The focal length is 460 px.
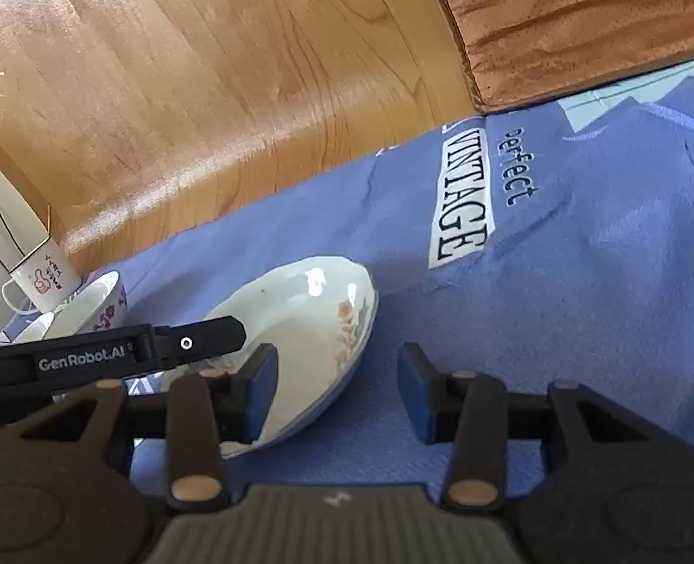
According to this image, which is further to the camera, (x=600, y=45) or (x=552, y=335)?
(x=600, y=45)

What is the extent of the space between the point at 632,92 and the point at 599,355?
0.23 metres

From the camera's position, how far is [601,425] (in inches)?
2.94

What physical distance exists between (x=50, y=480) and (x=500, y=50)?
1.412 ft

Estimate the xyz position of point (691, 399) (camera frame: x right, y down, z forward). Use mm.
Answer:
(96, 35, 102)

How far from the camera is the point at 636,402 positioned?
0.368ft

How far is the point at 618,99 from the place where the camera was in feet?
0.85

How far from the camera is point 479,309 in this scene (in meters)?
0.18

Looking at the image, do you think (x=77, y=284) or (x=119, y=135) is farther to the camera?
(x=77, y=284)

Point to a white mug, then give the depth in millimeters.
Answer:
(40, 280), 554 millimeters

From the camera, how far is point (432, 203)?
0.898 feet

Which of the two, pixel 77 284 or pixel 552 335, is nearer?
pixel 552 335

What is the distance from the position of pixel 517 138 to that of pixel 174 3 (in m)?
0.39

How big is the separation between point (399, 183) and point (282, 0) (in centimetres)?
24.1

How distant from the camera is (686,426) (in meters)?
0.10

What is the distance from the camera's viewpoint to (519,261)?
0.602 feet

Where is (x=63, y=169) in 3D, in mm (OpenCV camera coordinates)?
(-432, -163, 604)

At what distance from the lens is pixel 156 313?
0.36m
